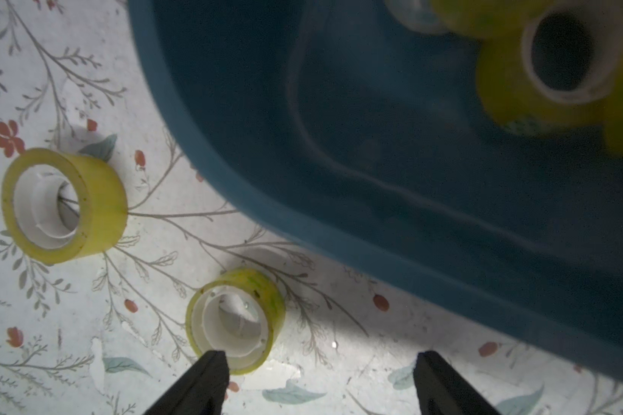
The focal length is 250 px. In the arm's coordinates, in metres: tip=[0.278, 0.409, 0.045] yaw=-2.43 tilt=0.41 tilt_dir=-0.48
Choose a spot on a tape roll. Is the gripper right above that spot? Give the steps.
Tape roll: at (54, 240)
Going straight down, the gripper lands at: (330, 330)
Offset right in the image ~ -0.130 m
Offset up in the image ~ 0.041 m
Image right, in the arm's axes = (cos(yaw), sin(yaw)) = (cos(-2.43), sin(-2.43)) = (-0.757, -0.653)
Image up, in the arm's axes = (-sin(yaw), cos(yaw)) = (0.653, -0.757)
Move = offset right * image right + offset up * image up = -0.130 * (-0.757, -0.653) + 0.041 * (0.653, -0.757) = (0.125, 0.054) m
Target = tip + move = (0.278, 0.409) + (0.125, 0.054) = (0.403, 0.463) m
Length of the move = sqrt(0.125**2 + 0.054**2) = 0.136 m
Lined up (within 0.02 m)? 0.136 >= 0.02, so no
